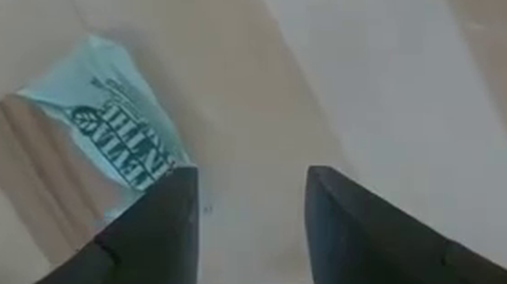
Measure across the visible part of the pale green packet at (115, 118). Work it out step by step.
Physical size ~ 2.4 cm
Opposite edges: (79, 148), (150, 91)
Apparent size = sqrt((150 - 79)**2 + (148 - 91)**2) = 91 px
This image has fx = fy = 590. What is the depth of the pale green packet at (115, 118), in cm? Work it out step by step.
Depth = focal length * physical size / apparent size = 590 * 2.4 / 91 = 15.6 cm
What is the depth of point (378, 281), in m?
0.073
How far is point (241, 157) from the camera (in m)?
0.165
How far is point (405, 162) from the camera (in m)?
0.168
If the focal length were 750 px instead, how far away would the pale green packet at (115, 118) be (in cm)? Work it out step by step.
Depth = focal length * physical size / apparent size = 750 * 2.4 / 91 = 19.8 cm
